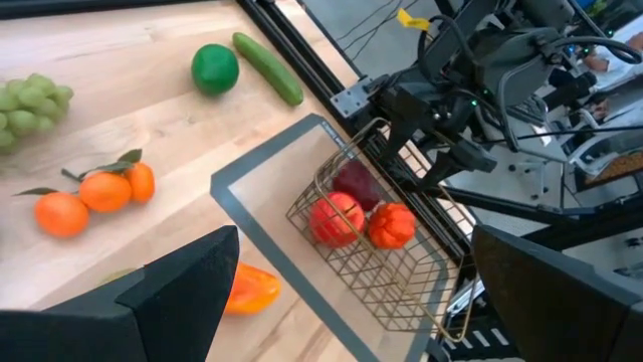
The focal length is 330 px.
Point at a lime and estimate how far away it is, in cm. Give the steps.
Position in the image: (215, 64)
Opposite edges: (215, 44), (215, 95)
Size in the image = 95 - 44 = 51 px
Real size ≈ 7.2 cm
Depth = focal length × real size / size in the image = 330 × 7.2 / 51 = 46.6 cm
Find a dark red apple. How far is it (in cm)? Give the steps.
Position in the image: (354, 181)
Opposite edges: (339, 171), (379, 197)
Size in the image = √((379 - 339)² + (197 - 171)²) = 48 px
Real size ≈ 7.7 cm
Depth = focal length × real size / size in the image = 330 × 7.7 / 48 = 52.9 cm
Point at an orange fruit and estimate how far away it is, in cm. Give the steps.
Position in the image: (61, 212)
Opposite edges: (61, 192), (61, 236)
Size in the image = 236 - 192 = 44 px
Real size ≈ 4.1 cm
Depth = focal length × real size / size in the image = 330 × 4.1 / 44 = 30.7 cm
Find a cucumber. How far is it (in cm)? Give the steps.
Position in the image: (255, 53)
Opposite edges: (236, 32), (302, 101)
Size in the image = √((302 - 236)² + (101 - 32)²) = 95 px
Real size ≈ 16.3 cm
Depth = focal length × real size / size in the image = 330 × 16.3 / 95 = 56.6 cm
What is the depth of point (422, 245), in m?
0.64
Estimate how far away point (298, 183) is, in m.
0.53
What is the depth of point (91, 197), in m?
0.31
